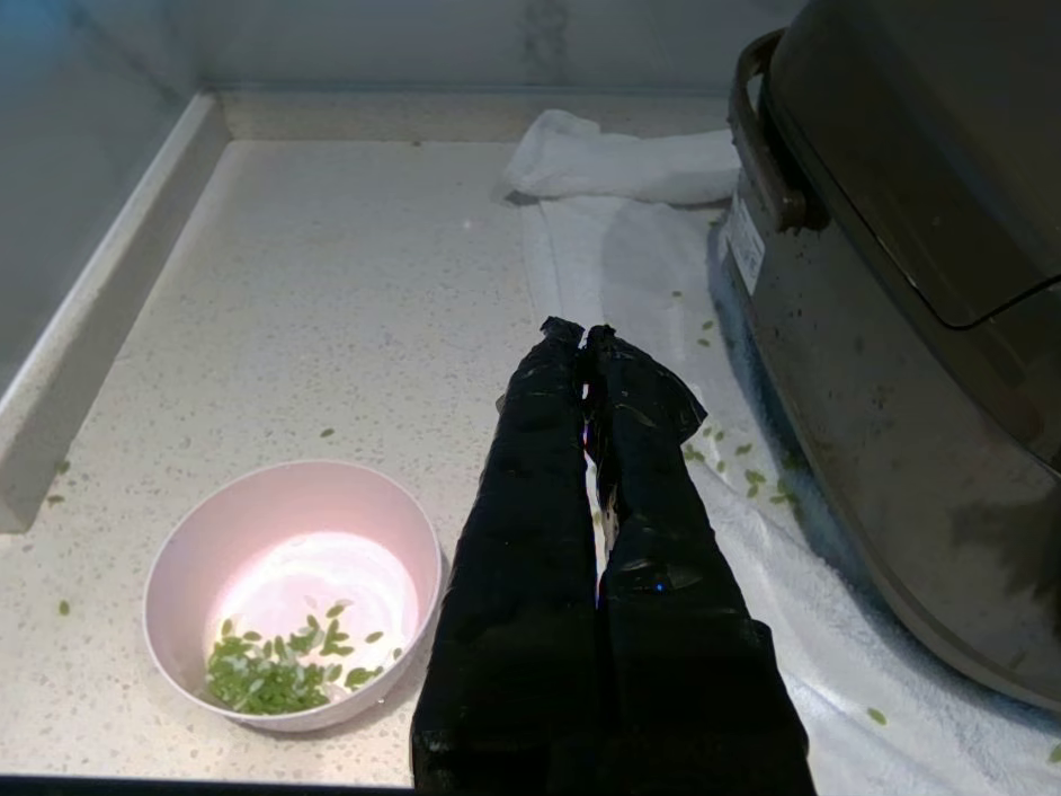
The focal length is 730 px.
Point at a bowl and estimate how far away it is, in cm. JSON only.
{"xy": [306, 542], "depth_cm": 35.1}
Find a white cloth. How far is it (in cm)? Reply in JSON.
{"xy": [622, 251], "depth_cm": 51.7}
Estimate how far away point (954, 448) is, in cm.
24.3
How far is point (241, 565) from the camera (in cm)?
33.9
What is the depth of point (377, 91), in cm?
62.3
